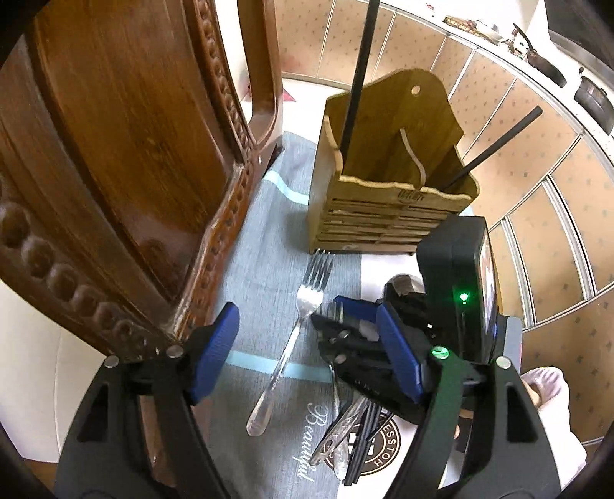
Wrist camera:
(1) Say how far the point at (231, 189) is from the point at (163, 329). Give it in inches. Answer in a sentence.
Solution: The Euclidean distance from the point at (231, 189) to the point at (163, 329) measures 4.6 inches.
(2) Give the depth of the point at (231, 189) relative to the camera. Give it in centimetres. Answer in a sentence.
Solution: The point at (231, 189) is at a depth of 17.6 centimetres.
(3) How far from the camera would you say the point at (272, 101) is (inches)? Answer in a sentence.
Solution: Looking through the camera, the point at (272, 101) is about 8.9 inches away.
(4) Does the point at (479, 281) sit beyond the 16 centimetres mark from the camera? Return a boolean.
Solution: False
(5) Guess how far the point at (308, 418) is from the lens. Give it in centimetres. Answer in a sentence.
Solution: Looking through the camera, the point at (308, 418) is about 17.7 centimetres away.
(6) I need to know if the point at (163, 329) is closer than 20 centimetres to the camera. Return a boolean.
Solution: True
